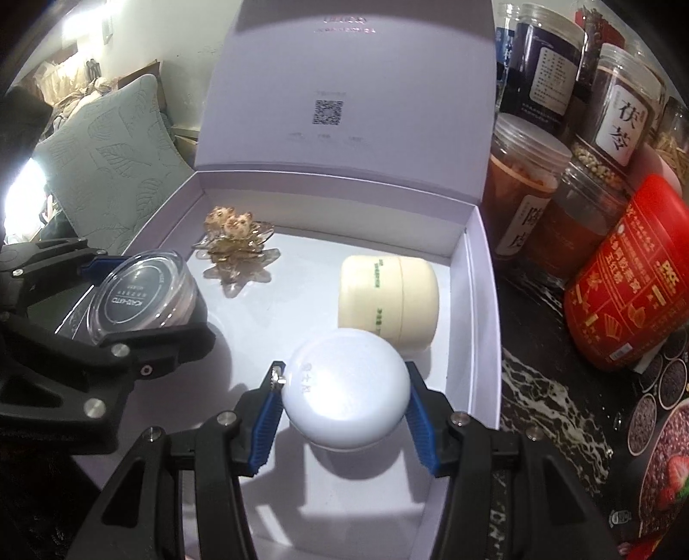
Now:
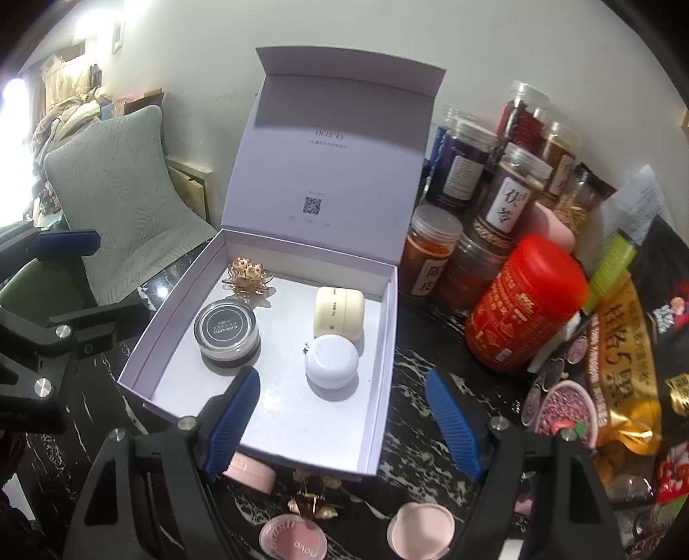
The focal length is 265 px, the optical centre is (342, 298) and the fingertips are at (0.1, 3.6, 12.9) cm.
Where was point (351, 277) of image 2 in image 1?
[401, 225]
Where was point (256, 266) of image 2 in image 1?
[242, 217]
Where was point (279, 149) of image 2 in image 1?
[272, 48]
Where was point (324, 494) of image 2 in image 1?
out of view
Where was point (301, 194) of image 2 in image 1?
[309, 98]
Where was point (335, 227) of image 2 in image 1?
[369, 142]
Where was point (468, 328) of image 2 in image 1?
[571, 308]
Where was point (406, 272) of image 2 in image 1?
[489, 216]
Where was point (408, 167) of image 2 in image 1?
[477, 55]
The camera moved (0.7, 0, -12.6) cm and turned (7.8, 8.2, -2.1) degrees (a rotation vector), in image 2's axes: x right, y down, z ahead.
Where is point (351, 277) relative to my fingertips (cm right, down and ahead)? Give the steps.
Match in image 1: (401, 225)
Lens distortion: too large to triangulate
Depth ≈ 32.0 cm
Right of the camera = (x - centre x) × depth / focal length = (351 - 342) × 32.0 / 265 = 1.1 cm
Down from the camera = (y - centre y) × depth / focal length = (277 - 298) × 32.0 / 265 = -2.5 cm
Offset = (right, down, depth) - fingertips = (1.1, -2.5, 32.0) - (0.1, 3.6, 12.9) = (1.0, -6.1, 19.1) cm
Between the fingers? no
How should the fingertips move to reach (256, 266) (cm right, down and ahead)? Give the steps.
Match in image 1: (242, 217)
Lens distortion: small
With the camera's turn undone = (242, 217) rotated by (-7.8, -8.2, 2.1) degrees = (203, 247)
Shift in x = 203 - 256 = -53 px
Pixels from centre = 203 - 342 = -139 px
Depth = (focal length × move right - pixels from centre × move ahead) / shift = (265 × 0.7 - (-139) × (-12.6)) / (-53) = (185.5 - 1751.4) / (-53) = -1565.9 / (-53) = 29.5 cm
Right of the camera ≈ -9.9 cm
Down from the camera ≈ -3.6 cm
Offset = (right, down, depth) - fingertips = (-9.9, -3.6, 29.5) - (0.1, 3.6, 12.9) = (-10.0, -7.2, 16.6) cm
Between the fingers? no
